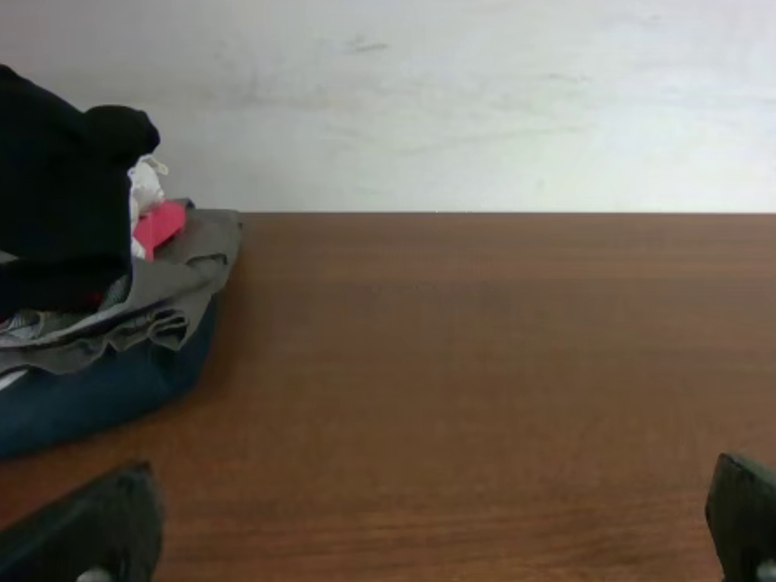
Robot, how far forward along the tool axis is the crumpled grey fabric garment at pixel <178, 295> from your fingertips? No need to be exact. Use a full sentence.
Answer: The gripper's remaining advance to be level with the crumpled grey fabric garment at pixel <178, 295> is 9 in.
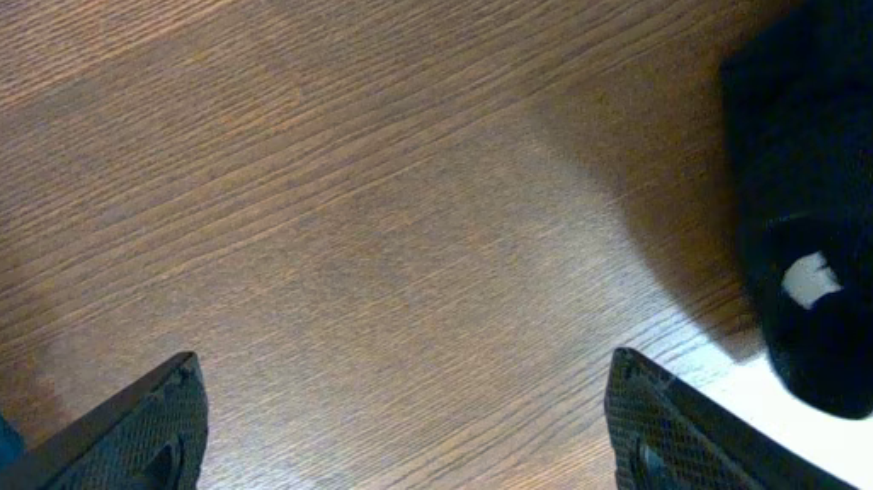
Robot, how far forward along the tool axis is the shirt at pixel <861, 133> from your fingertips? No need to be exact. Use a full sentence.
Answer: The gripper's remaining advance to be level with the shirt at pixel <861, 133> is 6 in.
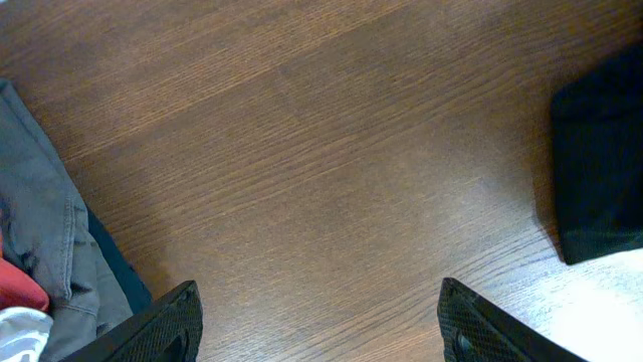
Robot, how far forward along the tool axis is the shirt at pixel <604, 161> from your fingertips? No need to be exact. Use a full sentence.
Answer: The gripper's remaining advance to be level with the shirt at pixel <604, 161> is 7 in.
